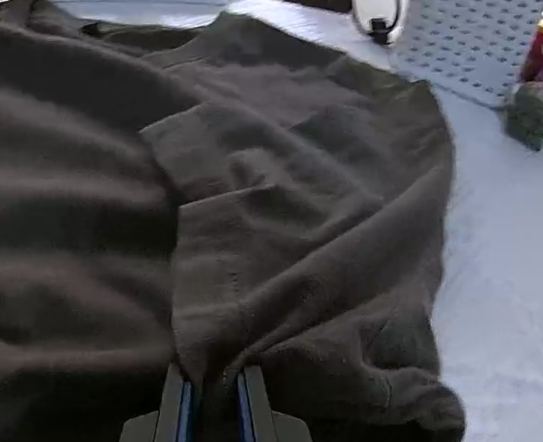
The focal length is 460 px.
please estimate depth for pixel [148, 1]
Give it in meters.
roughly 0.364 m

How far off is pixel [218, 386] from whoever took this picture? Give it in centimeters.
roughly 12.0 cm

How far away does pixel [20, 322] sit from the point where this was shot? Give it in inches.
roughly 5.5 in

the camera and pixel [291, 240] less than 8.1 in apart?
yes

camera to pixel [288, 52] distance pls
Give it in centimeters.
roughly 30.1 cm

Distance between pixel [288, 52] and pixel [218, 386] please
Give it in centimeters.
roughly 24.3 cm

